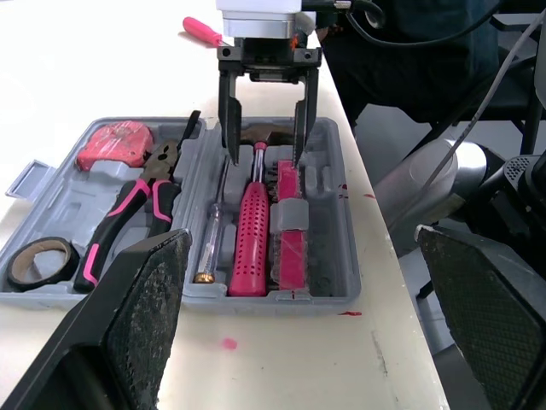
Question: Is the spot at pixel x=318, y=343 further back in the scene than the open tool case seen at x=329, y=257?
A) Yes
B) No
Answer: B

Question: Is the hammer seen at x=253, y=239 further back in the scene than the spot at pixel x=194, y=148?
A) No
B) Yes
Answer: A

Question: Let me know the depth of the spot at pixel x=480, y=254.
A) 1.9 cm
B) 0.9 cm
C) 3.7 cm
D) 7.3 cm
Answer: D

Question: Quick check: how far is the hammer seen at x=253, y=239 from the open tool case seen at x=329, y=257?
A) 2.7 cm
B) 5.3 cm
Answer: B

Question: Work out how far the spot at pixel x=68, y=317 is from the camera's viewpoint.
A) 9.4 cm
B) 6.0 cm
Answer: B

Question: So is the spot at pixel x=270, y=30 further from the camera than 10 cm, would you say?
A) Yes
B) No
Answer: A

